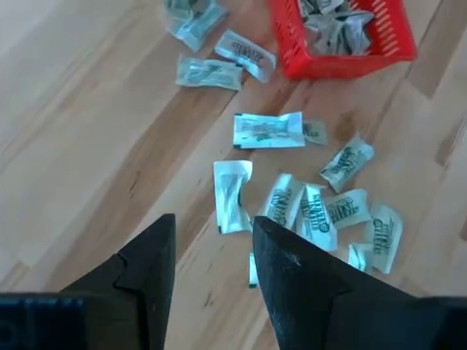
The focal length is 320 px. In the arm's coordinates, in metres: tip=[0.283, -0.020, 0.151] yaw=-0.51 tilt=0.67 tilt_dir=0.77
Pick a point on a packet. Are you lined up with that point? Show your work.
Packet: pixel (232, 170)
Spot straight below the gripper: (161, 255)
Offset right in the picture ~ 0.059 m
Offset up in the picture ~ 0.071 m
Picture right, in the arm's axes = (cos(yaw), sin(yaw)) = (cos(-0.51), sin(-0.51)) = (0.873, -0.488)
Picture up, in the arm's axes = (-sin(yaw), cos(yaw)) = (0.488, 0.873)
Move = offset right * picture right + offset up * picture up = 0.059 * (0.873, -0.488) + 0.071 * (0.488, 0.873) = (0.086, 0.033) m
Target = tip + move = (0.283, -0.020) + (0.086, 0.033) = (0.369, 0.013) m
Distance to move = sqrt(0.086**2 + 0.033**2) = 0.092 m
Lined up (within 0.02 m)? 0.092 >= 0.02, so no
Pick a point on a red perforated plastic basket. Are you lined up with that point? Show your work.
Red perforated plastic basket: pixel (392, 49)
Spot straight below the gripper: (161, 255)
Offset right in the picture ~ 0.208 m
Offset up in the picture ~ 0.188 m
Picture right, in the arm's axes = (cos(yaw), sin(yaw)) = (cos(-0.51), sin(-0.51)) = (0.873, -0.488)
Picture up, in the arm's axes = (-sin(yaw), cos(yaw)) = (0.488, 0.873)
Move = offset right * picture right + offset up * picture up = 0.208 * (0.873, -0.488) + 0.188 * (0.488, 0.873) = (0.273, 0.063) m
Target = tip + move = (0.283, -0.020) + (0.273, 0.063) = (0.556, 0.043) m
Distance to move = sqrt(0.273**2 + 0.063**2) = 0.280 m
Lined up (within 0.02 m)? 0.280 >= 0.02, so no
